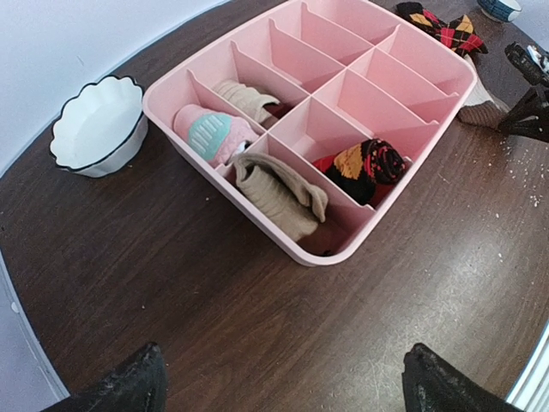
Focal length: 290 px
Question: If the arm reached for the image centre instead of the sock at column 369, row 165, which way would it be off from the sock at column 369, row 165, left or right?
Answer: Left

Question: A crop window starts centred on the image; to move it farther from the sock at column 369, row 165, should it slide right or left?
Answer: Left

